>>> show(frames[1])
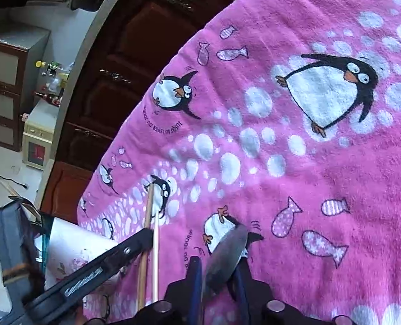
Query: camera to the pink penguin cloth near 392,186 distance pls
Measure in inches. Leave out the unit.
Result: 2.6
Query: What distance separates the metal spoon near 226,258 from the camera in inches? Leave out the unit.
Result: 4.1
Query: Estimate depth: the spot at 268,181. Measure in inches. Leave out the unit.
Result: 4.9
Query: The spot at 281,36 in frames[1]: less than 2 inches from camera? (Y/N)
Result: N
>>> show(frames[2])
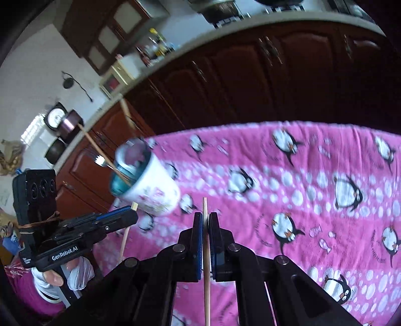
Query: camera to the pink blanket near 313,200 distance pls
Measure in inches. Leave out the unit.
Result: 7.3
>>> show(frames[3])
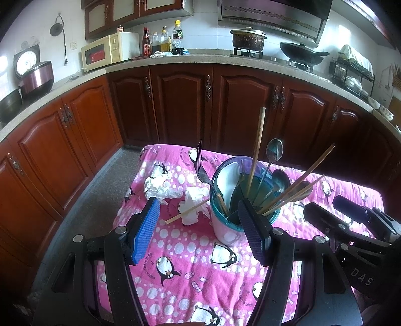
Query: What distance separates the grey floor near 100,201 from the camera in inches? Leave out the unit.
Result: 37.0
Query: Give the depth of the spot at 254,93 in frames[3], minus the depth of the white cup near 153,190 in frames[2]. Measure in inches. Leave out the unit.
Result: 20.1
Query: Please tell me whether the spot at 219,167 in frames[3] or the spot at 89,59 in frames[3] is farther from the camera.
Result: spot at 89,59 in frames[3]
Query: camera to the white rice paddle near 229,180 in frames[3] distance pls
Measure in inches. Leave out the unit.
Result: 10.4
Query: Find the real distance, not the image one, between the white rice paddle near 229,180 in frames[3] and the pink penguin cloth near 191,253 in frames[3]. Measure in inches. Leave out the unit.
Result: 6.3
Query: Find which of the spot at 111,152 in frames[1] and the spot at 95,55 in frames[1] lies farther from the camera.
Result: spot at 95,55 in frames[1]
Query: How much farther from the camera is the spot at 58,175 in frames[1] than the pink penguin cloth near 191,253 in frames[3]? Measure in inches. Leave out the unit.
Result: 37.4
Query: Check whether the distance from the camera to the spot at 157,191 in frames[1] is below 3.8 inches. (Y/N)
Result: N
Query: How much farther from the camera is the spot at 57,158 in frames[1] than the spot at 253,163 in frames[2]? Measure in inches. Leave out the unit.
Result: 38.2
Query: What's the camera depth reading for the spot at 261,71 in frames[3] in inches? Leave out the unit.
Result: 26.9
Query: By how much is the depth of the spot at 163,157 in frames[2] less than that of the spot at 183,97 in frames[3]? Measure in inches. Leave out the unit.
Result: 18.9
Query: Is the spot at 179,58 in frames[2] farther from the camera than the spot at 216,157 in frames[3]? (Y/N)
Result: Y
